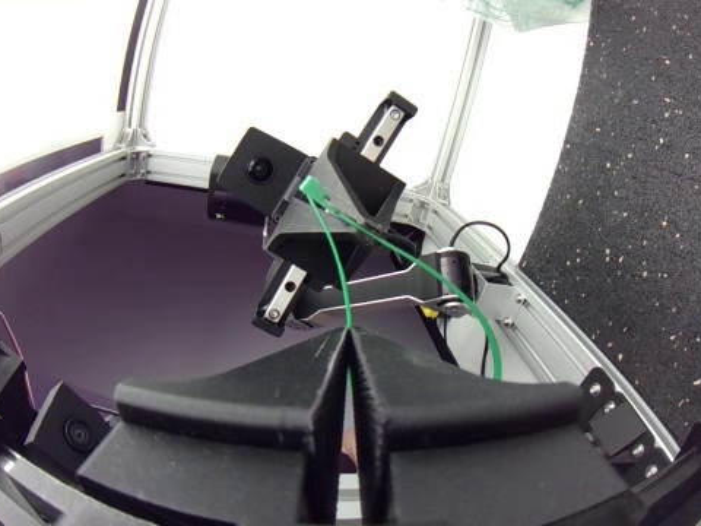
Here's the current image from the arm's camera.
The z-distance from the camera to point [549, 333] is 14in.
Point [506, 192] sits 21in from the camera.
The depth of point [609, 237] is 12in.
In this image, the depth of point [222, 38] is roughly 23in.
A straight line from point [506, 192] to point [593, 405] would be 16in long.
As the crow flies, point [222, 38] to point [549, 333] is 33in.
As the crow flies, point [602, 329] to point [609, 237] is 4in.
